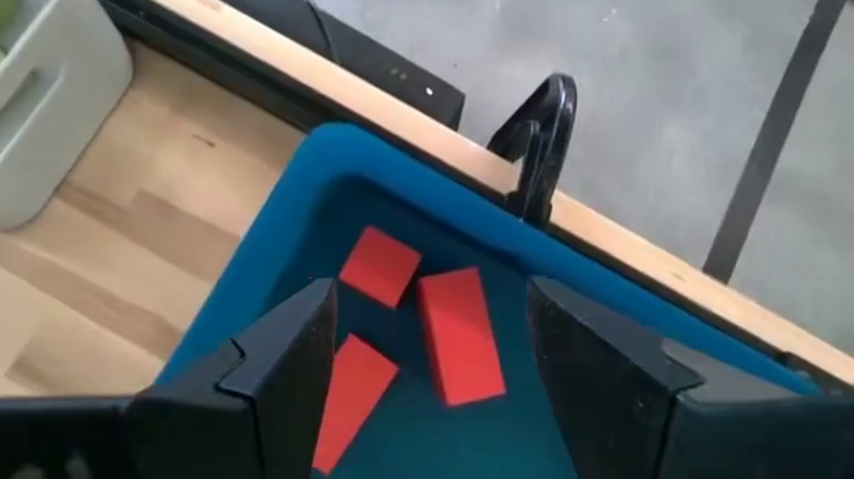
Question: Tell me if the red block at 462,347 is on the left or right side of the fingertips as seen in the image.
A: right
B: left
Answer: A

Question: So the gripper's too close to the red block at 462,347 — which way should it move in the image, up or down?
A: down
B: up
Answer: B

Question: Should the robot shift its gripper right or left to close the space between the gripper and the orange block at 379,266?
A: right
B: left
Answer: B

